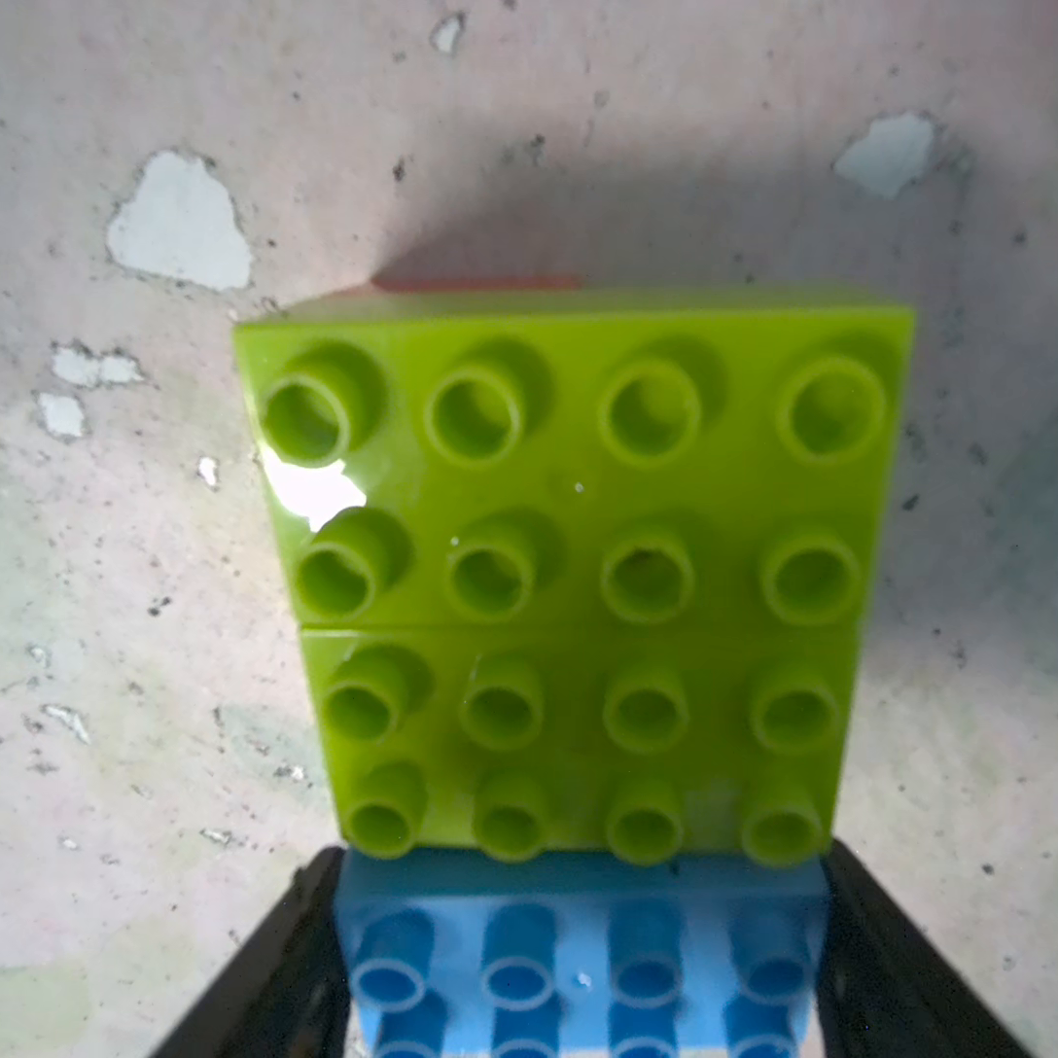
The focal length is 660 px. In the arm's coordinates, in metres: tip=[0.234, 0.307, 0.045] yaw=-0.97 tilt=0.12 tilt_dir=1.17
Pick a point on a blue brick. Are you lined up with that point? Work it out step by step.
Blue brick: at (571, 950)
Where the gripper would land: (567, 867)
Error right in the image ≈ 0.002 m
Error up in the image ≈ 0.002 m
Image right, in the arm's axes = (cos(yaw), sin(yaw)) = (cos(-0.97), sin(-0.97)) = (0.565, -0.825)
Image up, in the arm's axes = (-sin(yaw), cos(yaw)) = (0.825, 0.565)
Move = error right * image right + error up * image up = 0.002 * (0.565, -0.825) + 0.002 * (0.825, 0.565) = (0.003, -0.001) m
Target = tip + move = (0.234, 0.307) + (0.003, -0.001) = (0.237, 0.306) m
Length of the move = sqrt(0.003^2 + (-0.001)^2) = 0.003 m
Lined up (within 0.02 m)? 0.003 < 0.02, so yes
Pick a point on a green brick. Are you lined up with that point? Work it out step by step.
Green brick: at (643, 744)
Where the gripper would land: (567, 867)
Error right in the image ≈ 0.008 m
Error up in the image ≈ 0.032 m
Image right, in the arm's axes = (cos(yaw), sin(yaw)) = (cos(-0.97), sin(-0.97)) = (0.565, -0.825)
Image up, in the arm's axes = (-sin(yaw), cos(yaw)) = (0.825, 0.565)
Move = error right * image right + error up * image up = 0.008 * (0.565, -0.825) + 0.032 * (0.825, 0.565) = (0.031, 0.011) m
Target = tip + move = (0.234, 0.307) + (0.031, 0.011) = (0.265, 0.318) m
Length of the move = sqrt(0.031^2 + 0.011^2) = 0.033 m
Lined up (within 0.02 m)? 0.033 >= 0.02, so no
